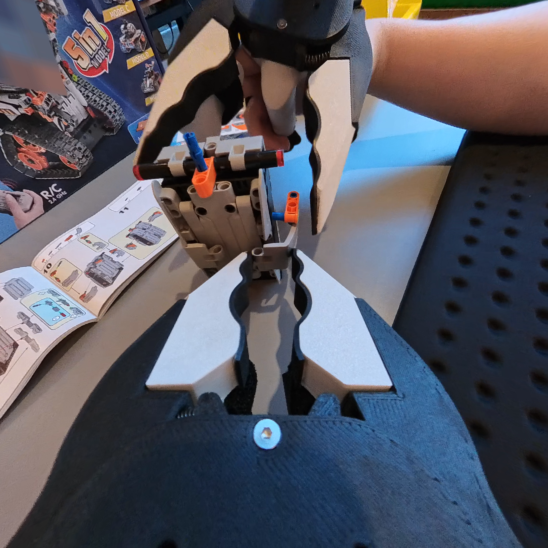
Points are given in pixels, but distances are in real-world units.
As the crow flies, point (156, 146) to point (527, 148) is 13.2 inches.
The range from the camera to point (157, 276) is 8.7 inches.
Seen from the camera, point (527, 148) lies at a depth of 8.9 inches.
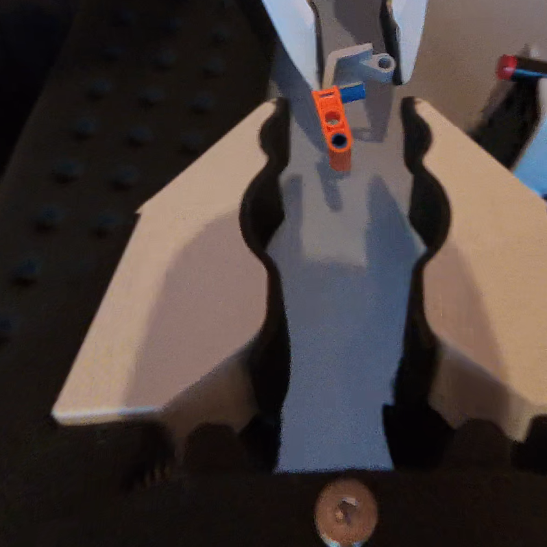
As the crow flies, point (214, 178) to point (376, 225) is 6.1 inches.
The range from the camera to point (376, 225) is 9.7 inches.
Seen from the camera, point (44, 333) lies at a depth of 3.2 inches.
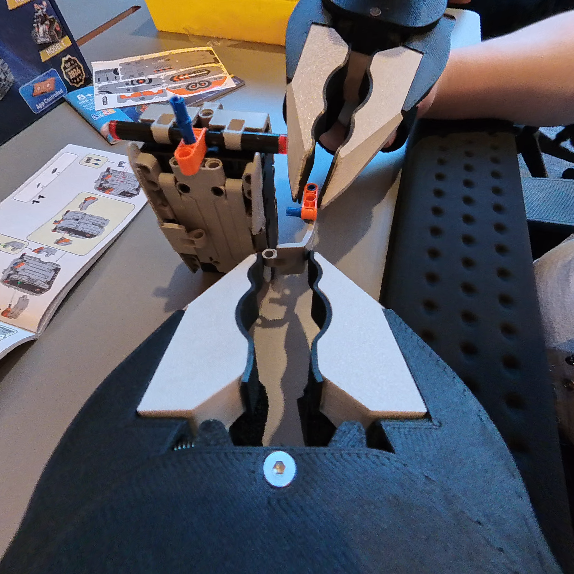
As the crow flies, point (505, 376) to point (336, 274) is 4.9 inches.
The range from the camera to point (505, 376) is 6.1 inches.
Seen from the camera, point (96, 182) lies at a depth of 10.2 inches.
